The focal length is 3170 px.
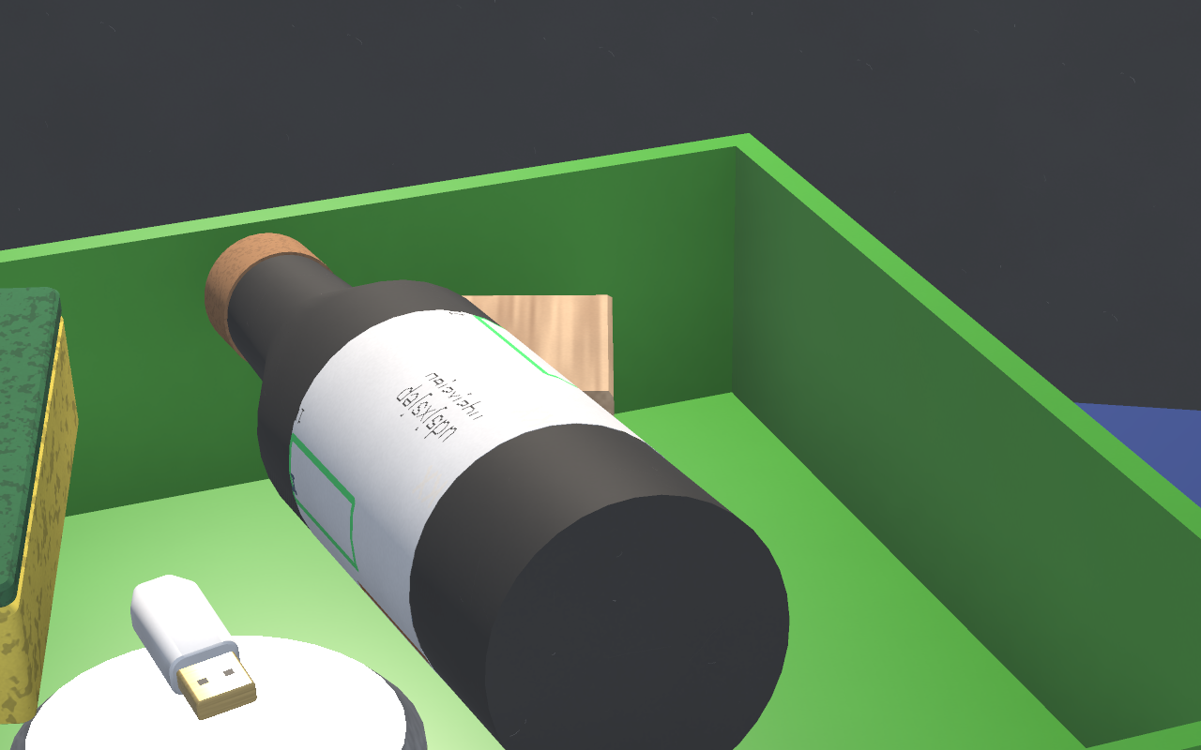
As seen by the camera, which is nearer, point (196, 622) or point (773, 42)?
point (196, 622)

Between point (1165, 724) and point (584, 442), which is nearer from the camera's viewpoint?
point (584, 442)

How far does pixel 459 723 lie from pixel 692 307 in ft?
0.57

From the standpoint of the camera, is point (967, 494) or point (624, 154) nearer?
point (967, 494)

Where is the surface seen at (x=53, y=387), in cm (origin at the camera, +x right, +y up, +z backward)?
(-11.9, -0.3, -69.1)

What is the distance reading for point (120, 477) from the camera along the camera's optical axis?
0.80 m

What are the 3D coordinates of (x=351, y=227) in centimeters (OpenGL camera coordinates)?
(-6.2, 3.7, -79.5)

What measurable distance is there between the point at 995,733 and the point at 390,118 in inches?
18.57

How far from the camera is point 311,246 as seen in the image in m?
0.79

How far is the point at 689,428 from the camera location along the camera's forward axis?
84.0 cm

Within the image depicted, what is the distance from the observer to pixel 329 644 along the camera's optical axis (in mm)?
742

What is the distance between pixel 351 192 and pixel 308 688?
0.49 meters

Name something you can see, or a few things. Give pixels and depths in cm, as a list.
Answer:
- bottle [502,513]: 57.4 cm

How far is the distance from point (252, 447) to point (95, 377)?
48mm

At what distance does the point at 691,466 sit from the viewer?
82.1 centimetres

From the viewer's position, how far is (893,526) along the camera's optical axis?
77.6 centimetres

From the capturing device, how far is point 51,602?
2.217ft

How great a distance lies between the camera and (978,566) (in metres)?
0.74
